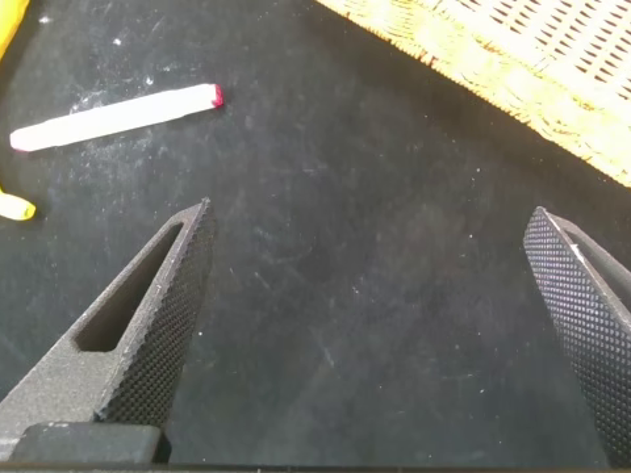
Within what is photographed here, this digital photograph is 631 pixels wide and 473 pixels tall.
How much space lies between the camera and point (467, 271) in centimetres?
25.0

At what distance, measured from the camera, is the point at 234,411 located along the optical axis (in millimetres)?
273

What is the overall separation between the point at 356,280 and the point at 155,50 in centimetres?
21.1

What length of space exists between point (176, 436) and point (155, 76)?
24.2 cm

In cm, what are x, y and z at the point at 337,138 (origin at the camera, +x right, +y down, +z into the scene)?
(1.4, -6.2, 27.2)

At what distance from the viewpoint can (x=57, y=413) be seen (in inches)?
2.66

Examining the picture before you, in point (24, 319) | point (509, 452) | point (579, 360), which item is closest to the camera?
point (579, 360)

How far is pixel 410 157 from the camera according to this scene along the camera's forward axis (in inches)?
10.30

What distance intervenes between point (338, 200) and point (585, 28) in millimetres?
177

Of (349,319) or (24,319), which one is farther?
(24,319)

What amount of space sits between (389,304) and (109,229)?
19.7 cm

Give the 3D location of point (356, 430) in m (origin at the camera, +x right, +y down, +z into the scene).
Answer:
(0.025, 0.118, 0.257)

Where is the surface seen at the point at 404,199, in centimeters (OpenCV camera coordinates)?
(5.5, -2.3, 26.1)

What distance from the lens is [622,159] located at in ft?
0.710

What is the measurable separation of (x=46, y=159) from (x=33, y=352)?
136 mm

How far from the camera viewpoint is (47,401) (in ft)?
0.227

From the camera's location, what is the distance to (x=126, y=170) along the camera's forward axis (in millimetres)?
301

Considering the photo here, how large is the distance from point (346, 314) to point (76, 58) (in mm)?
264

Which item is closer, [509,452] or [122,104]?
[509,452]

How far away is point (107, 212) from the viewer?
0.302 metres

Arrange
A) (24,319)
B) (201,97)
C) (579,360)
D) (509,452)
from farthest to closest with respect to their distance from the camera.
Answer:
(24,319) → (201,97) → (509,452) → (579,360)

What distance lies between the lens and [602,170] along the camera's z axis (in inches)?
9.29

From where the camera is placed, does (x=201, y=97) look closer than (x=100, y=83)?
Yes
